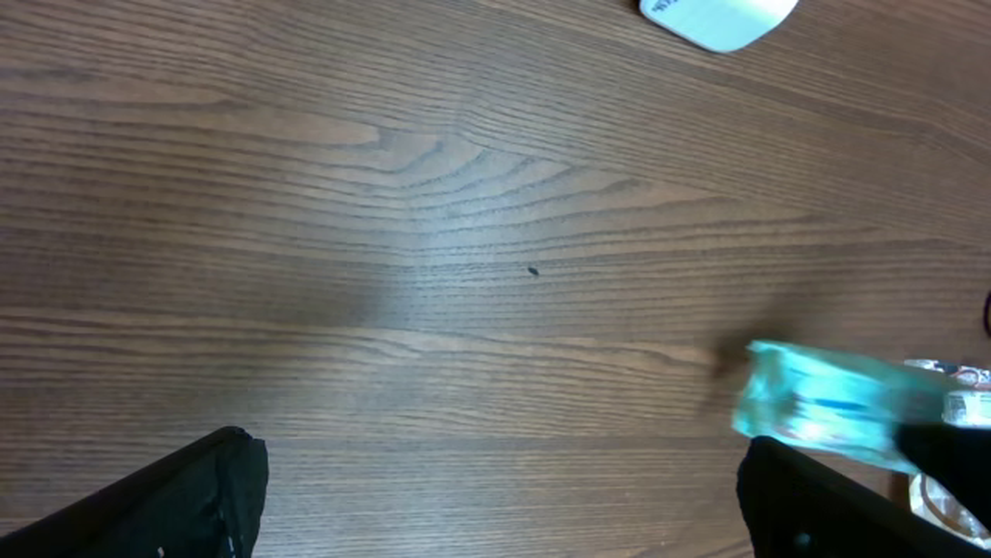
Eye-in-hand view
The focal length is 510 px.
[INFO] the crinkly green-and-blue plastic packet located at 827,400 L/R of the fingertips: right
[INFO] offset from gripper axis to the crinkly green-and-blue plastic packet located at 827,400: right by 9 inches; down by 6 inches
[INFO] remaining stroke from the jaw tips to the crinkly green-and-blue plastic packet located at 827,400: 8 inches
